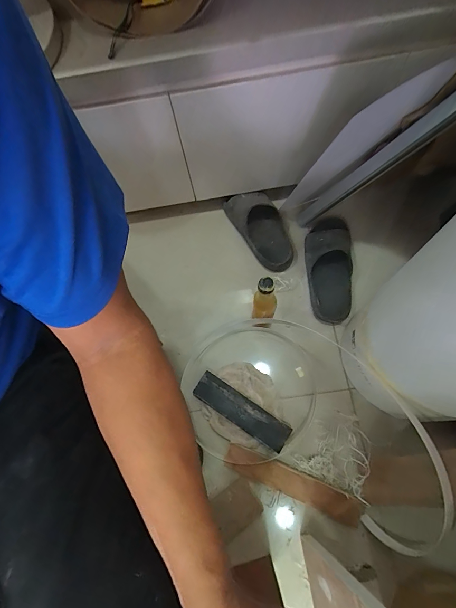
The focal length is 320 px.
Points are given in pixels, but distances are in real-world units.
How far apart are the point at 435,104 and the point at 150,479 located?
0.621 m

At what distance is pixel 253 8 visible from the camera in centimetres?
68.1

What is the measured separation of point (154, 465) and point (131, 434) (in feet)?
0.113

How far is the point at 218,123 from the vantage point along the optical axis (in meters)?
0.765

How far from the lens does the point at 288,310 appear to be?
0.806m

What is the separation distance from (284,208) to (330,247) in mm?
199

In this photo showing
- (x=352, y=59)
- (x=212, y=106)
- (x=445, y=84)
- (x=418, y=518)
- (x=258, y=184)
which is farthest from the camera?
(x=258, y=184)

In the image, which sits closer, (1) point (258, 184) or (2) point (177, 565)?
(2) point (177, 565)

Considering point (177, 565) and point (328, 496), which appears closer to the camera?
point (177, 565)

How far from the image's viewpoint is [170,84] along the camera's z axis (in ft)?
1.749

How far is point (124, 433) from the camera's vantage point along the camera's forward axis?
0.937ft

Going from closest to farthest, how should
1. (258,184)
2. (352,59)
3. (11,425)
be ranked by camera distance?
(11,425) → (352,59) → (258,184)

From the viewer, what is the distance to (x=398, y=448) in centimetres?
56.6

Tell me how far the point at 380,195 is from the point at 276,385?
555 millimetres

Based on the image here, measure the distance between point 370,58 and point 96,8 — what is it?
445 millimetres

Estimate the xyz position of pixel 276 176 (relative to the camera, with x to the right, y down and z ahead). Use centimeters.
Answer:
(12.4, -32.7, 81.5)

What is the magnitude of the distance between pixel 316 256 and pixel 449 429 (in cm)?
42.5

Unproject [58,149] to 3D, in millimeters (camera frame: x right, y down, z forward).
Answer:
(-90, -82, 169)

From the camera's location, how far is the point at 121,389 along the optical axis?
11.29 inches

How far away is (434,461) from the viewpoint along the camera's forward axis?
498 mm

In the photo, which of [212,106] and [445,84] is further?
[212,106]

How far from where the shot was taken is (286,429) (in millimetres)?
663

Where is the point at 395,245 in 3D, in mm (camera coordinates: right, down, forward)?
(496, -173, 940)
